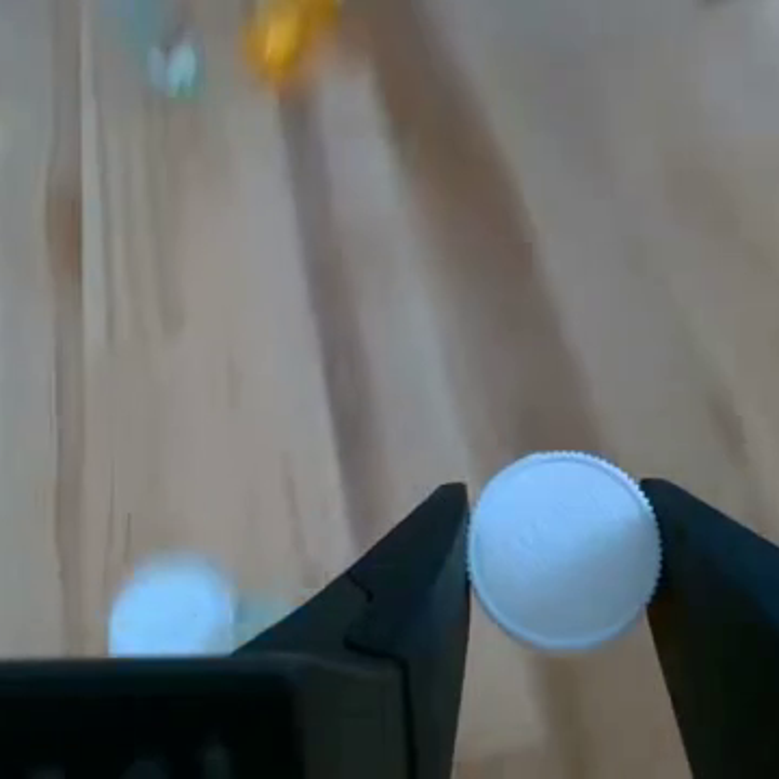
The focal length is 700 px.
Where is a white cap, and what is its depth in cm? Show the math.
Location: (563, 559)
Endpoints: (563, 453), (563, 650)
Apparent size = 650 - 453 = 197 px
Physical size: about 2.6 cm
Depth = focal length * physical size / apparent size = 700 * 2.6 / 197 = 9.2 cm
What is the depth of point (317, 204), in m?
0.283
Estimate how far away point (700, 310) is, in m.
0.249
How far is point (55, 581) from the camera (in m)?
0.227
